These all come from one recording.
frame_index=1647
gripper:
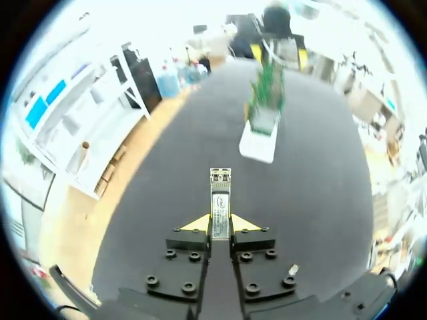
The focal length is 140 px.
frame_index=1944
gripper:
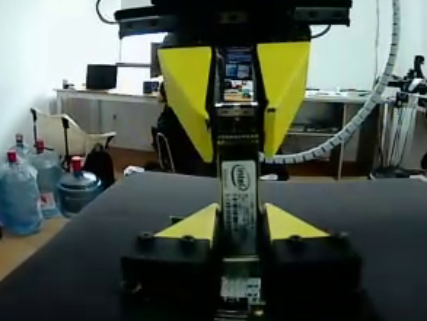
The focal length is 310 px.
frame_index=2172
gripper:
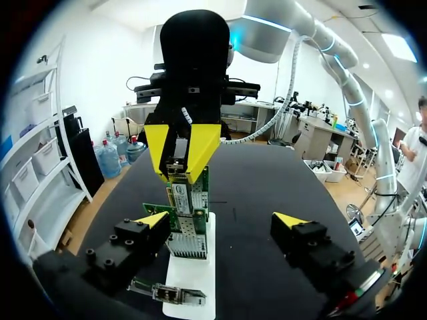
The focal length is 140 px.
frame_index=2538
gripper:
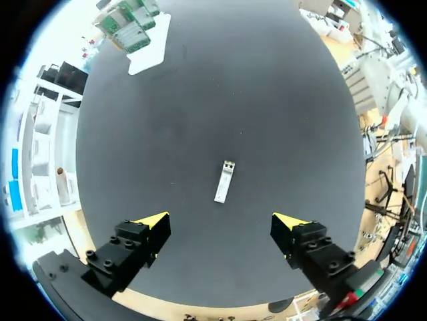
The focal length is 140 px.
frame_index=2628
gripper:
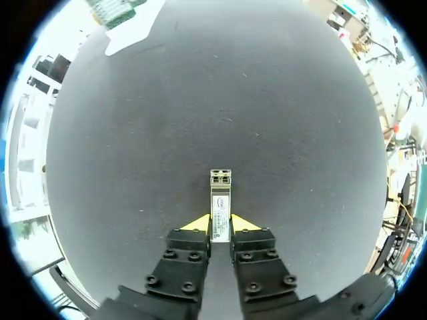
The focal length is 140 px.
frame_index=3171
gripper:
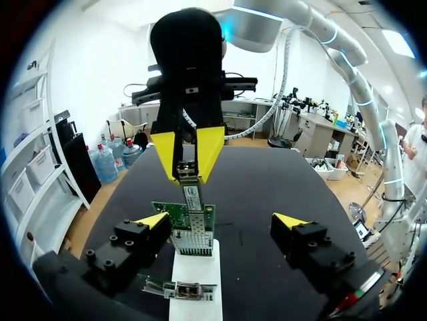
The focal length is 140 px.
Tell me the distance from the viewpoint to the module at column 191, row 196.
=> about 11.1 cm
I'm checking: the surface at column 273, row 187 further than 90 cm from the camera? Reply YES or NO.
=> NO
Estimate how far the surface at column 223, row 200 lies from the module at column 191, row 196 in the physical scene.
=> about 23.3 cm
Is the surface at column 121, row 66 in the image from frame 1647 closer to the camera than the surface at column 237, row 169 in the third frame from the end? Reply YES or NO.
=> NO
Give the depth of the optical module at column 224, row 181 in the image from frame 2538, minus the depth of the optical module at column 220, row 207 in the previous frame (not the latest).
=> 8.3 cm
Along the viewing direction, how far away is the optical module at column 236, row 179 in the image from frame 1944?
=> about 10.5 cm
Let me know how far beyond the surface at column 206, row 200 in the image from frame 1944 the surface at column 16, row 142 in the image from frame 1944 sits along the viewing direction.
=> about 129.5 cm
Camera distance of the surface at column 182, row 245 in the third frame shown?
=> about 15.9 cm
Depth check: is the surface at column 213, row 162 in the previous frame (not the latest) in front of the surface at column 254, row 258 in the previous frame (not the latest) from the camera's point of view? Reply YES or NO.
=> NO
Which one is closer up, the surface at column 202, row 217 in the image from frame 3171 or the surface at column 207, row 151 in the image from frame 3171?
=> the surface at column 207, row 151 in the image from frame 3171
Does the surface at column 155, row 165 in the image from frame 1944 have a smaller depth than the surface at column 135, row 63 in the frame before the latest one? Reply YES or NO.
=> NO
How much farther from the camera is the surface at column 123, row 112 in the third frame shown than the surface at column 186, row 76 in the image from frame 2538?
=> 191.7 cm
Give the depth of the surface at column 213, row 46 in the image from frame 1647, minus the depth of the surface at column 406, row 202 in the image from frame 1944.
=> 185.5 cm
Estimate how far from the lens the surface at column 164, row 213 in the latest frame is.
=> about 10.3 cm
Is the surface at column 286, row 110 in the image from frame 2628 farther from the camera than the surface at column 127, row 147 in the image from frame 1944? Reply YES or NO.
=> NO
